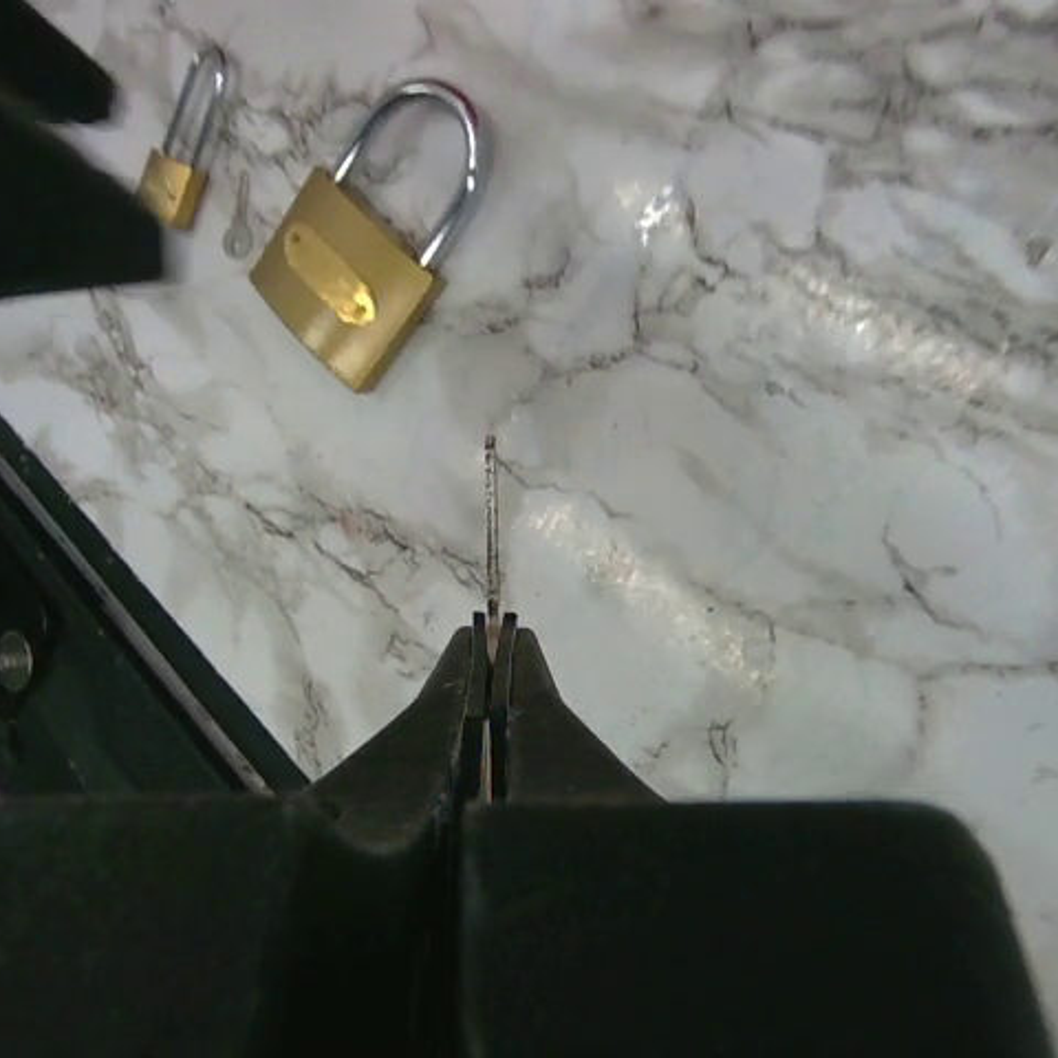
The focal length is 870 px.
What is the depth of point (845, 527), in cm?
23.2
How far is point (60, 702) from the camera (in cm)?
41.2
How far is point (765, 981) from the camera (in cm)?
3.0
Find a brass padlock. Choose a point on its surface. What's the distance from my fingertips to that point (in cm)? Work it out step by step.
Where the fingertips would meet: at (499, 648), depth ~ 14.9 cm
Brass padlock: at (336, 274), depth ~ 29.9 cm
Forward = object depth - fingertip depth = 29.9 - 14.9 = 15.0 cm
Right of the fingertips ~ -6.3 cm
Down from the fingertips ~ -11.0 cm
Straight-line distance = sqrt(forward**2 + right**2 + down**2) = sqrt(15.0**2 + (-6.3)**2 + (-11.0)**2) = 19.6 cm
